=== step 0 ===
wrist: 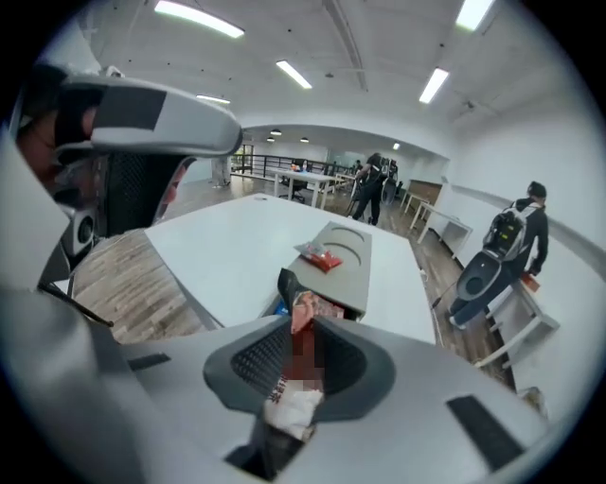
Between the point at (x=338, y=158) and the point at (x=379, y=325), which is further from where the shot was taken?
the point at (x=338, y=158)
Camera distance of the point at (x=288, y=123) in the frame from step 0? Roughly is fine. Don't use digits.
three hundred seventy-two centimetres
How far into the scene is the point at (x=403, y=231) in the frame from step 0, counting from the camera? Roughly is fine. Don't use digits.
two hundred seventy-seven centimetres
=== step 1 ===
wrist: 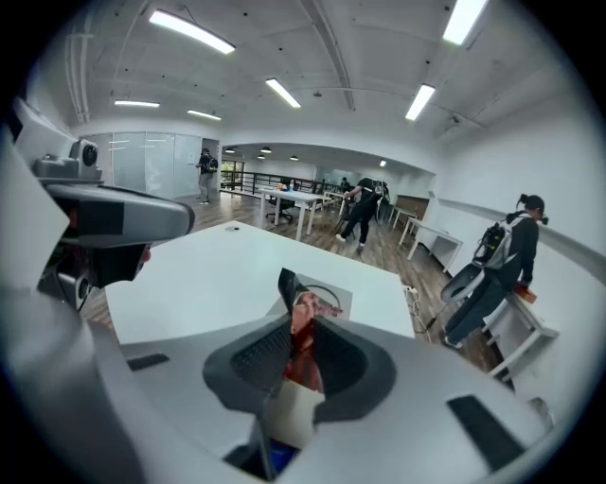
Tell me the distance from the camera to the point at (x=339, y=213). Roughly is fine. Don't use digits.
four hundred ninety centimetres
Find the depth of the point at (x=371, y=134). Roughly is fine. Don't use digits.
three hundred two centimetres
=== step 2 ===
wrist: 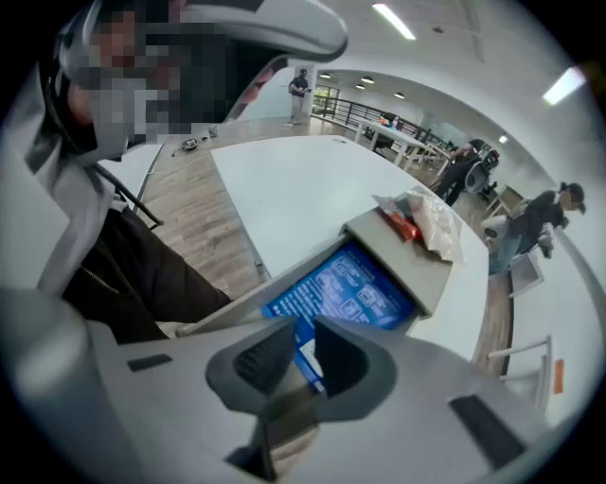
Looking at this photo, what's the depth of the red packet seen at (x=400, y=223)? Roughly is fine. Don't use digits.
thirteen centimetres
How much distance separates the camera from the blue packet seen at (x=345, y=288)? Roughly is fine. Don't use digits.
thirteen centimetres
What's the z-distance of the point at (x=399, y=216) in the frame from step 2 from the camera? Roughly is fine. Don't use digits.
fourteen centimetres
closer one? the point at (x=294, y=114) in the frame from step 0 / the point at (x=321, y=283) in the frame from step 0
the point at (x=321, y=283) in the frame from step 0
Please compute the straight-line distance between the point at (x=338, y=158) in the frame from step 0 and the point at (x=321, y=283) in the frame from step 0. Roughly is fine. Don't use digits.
five hundred ninety-five centimetres
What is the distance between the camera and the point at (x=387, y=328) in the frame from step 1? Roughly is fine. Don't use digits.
twenty-six centimetres
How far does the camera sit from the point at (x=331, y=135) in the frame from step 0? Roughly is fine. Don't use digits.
four hundred thirty-eight centimetres
